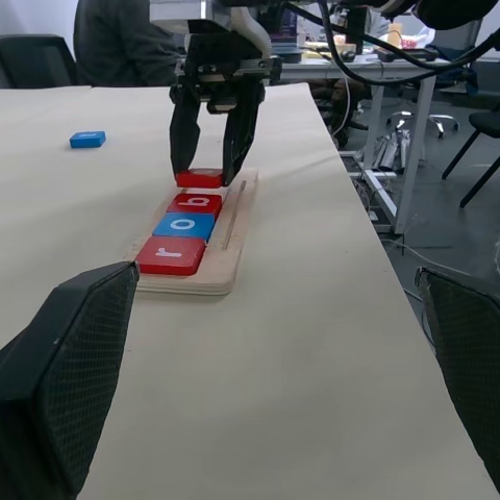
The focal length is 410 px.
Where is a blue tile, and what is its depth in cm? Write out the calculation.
Location: (175, 224)
Edge pixels: (158, 223), (212, 227)
Apparent size = sqrt((212 - 158)^2 + (227 - 223)^2) = 54 px
Real size ≈ 3.2 cm
Depth = focal length * real size / apparent size = 410 * 3.2 / 54 = 24.3 cm
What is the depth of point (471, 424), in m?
0.078
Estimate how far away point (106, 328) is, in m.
0.080
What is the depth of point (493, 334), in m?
0.071
